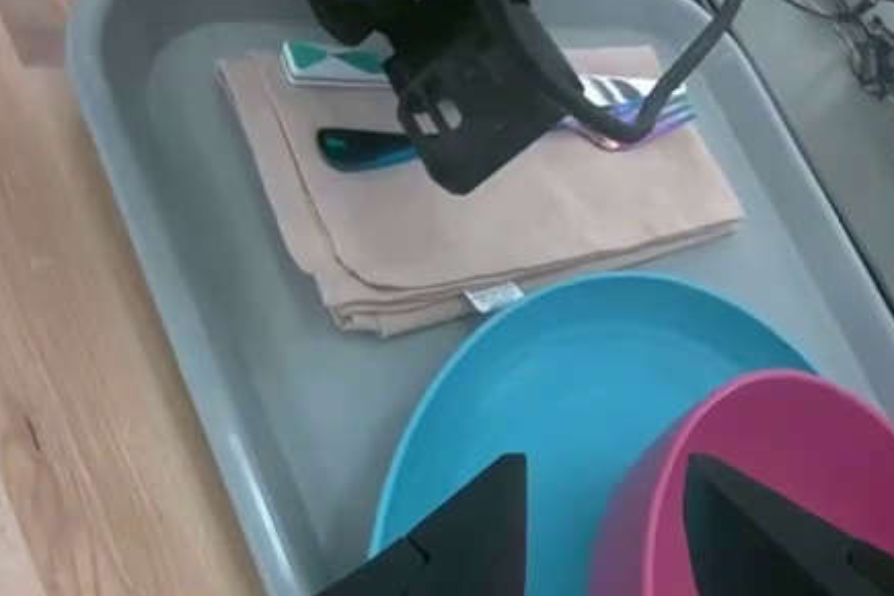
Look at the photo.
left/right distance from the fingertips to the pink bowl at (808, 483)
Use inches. 3.4 in to the right
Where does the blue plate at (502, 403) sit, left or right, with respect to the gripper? left
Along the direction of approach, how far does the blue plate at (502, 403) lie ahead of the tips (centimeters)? about 12.7 cm
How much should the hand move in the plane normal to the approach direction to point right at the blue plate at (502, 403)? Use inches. 1.0 in to the left / 1.7 in down
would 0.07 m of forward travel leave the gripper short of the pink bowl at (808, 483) yes
